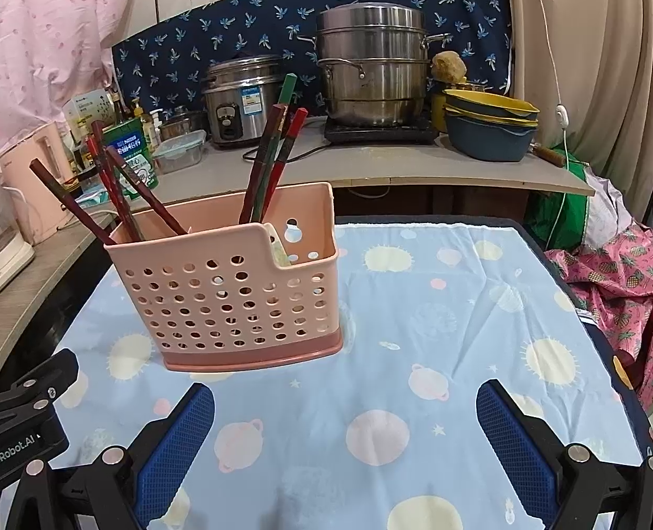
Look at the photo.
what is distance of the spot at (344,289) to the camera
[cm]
Roughly 36.9 cm.
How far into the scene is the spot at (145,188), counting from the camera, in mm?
Roughly 218 mm.
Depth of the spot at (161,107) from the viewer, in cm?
Roughly 106.4 cm.
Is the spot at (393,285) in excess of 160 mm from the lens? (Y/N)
Y.
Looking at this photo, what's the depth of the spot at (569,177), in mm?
Roughly 602 mm.
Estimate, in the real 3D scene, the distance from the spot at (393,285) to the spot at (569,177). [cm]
Roughly 60.6 cm.
